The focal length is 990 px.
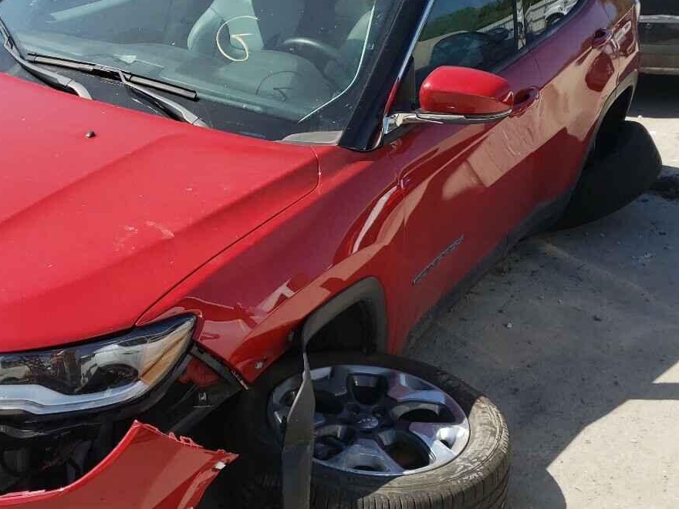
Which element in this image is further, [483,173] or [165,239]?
[483,173]

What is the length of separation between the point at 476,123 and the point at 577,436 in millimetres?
1202

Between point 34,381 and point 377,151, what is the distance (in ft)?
4.39

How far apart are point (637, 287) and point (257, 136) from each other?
9.07ft

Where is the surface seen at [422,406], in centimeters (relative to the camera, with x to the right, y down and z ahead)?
(24, 45, 300)

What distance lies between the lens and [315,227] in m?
2.63

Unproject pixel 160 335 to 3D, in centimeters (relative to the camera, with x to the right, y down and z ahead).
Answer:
(-39, 18, 213)

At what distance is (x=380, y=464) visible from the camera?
2.81 metres

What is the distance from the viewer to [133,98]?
2.95 m

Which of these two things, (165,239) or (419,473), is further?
(419,473)

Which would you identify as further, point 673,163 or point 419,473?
point 673,163

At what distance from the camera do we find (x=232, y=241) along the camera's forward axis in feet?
7.83

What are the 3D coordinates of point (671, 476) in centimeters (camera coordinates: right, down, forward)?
(109, 73, 344)

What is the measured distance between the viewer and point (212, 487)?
2.88 m

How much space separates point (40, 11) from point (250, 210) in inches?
60.2

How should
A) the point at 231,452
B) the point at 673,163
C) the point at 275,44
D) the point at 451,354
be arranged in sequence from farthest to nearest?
the point at 673,163
the point at 451,354
the point at 275,44
the point at 231,452

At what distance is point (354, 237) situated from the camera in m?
2.79

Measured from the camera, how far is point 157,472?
209cm

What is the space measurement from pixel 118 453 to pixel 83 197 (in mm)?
690

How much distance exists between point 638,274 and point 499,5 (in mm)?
1850

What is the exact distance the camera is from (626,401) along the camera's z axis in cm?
391

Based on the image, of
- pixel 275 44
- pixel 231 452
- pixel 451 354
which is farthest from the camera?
pixel 451 354

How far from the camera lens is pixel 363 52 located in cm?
308
